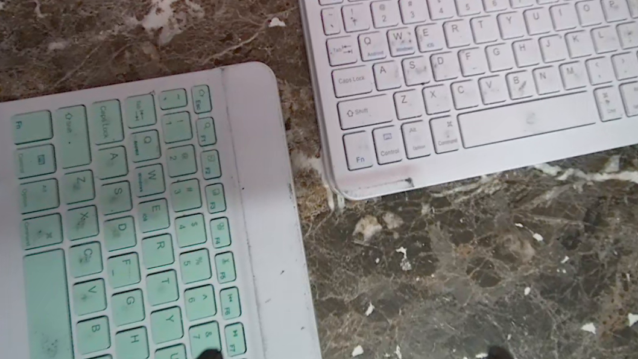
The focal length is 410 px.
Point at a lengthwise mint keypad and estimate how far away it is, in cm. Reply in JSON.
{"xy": [128, 231], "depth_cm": 20.4}
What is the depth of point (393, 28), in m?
0.238
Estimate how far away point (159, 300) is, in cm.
20.1
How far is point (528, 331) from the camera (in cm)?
22.6
